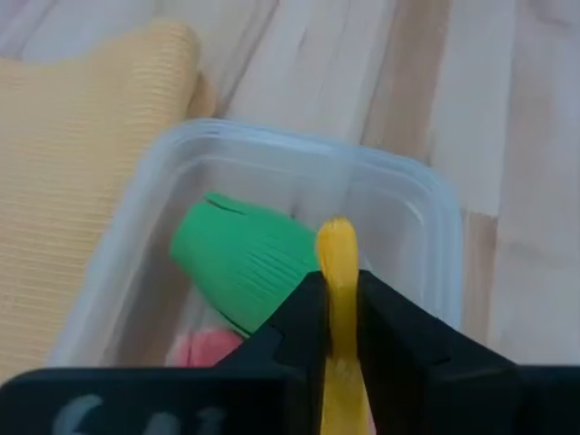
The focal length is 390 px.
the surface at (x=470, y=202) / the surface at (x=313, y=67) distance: 12.2 cm.
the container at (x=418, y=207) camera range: 15.2 cm.
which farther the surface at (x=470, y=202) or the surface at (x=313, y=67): The surface at (x=313, y=67).
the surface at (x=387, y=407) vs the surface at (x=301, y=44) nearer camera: The surface at (x=387, y=407).
